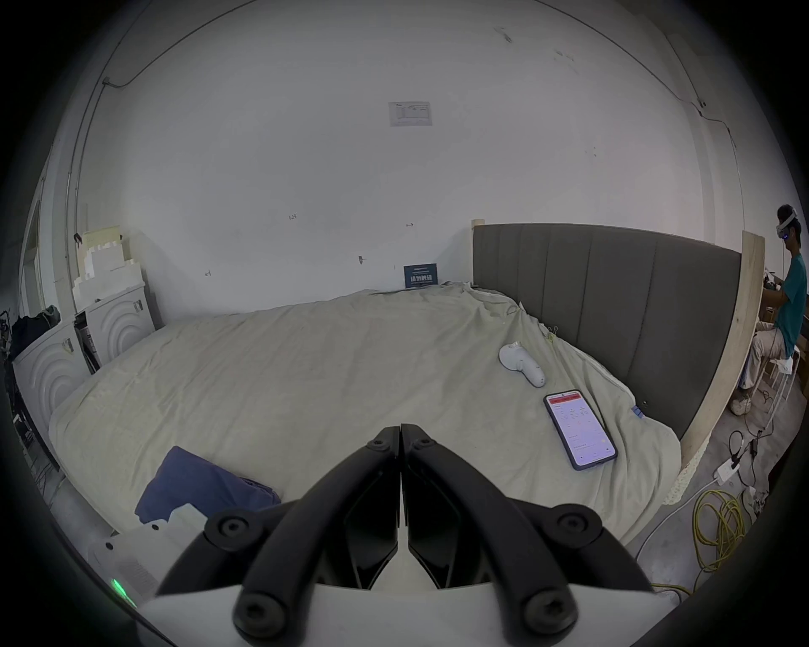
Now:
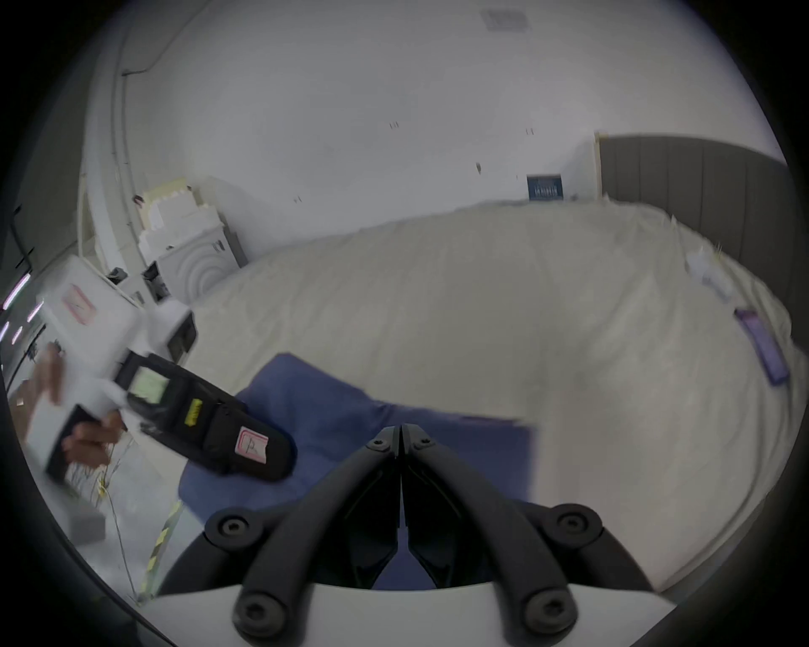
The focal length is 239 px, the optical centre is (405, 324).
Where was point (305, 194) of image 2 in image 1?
[214, 270]
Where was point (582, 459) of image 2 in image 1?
hidden
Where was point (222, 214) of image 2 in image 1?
[145, 273]
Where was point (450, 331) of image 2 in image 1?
[265, 428]
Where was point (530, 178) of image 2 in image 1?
[407, 267]
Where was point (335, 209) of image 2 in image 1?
[238, 289]
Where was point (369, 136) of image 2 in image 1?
[271, 224]
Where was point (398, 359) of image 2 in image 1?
[233, 444]
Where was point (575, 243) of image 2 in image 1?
[395, 349]
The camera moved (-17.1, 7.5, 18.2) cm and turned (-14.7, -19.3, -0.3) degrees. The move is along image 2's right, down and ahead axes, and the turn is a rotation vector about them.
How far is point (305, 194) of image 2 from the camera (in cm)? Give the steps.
In image 1: (214, 270)
Lens distortion: too large to triangulate
Depth by eye ≈ 113.1 cm
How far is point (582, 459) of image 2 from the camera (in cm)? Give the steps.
In image 1: hidden, so can't triangulate
Depth by eye ≈ 13.0 cm
